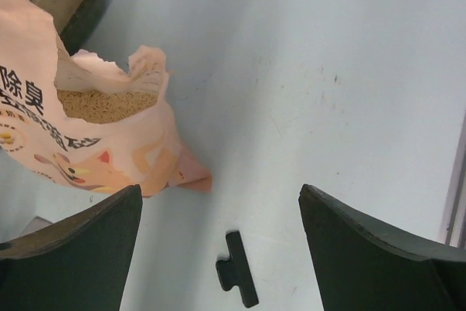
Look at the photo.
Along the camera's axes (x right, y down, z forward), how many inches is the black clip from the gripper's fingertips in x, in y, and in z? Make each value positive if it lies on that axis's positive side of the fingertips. (0.6, 5.4, 10.1)
